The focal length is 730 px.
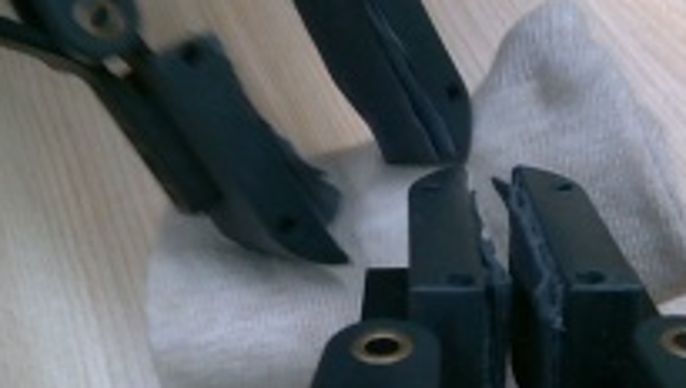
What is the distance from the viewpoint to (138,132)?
0.339 ft

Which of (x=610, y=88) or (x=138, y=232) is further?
(x=138, y=232)

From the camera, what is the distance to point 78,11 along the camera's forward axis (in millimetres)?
91

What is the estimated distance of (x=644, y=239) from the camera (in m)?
0.089

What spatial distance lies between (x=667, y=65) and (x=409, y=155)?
8.5 cm

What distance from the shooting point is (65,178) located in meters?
0.178

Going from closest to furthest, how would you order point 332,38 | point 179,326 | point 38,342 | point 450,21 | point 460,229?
point 460,229
point 179,326
point 332,38
point 38,342
point 450,21

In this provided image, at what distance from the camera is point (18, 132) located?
188 millimetres

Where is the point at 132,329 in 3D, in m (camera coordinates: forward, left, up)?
(0.154, 0.042, -0.027)

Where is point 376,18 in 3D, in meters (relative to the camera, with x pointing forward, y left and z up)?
(0.117, -0.006, 0.028)

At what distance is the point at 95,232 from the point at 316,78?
0.062 m

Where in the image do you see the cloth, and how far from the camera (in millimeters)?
[557, 135], 99 millimeters

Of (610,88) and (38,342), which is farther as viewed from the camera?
(38,342)

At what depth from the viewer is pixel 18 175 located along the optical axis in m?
0.180

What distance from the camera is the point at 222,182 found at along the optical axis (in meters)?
0.104

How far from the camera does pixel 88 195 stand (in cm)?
17.4

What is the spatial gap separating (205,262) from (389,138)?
0.120 ft
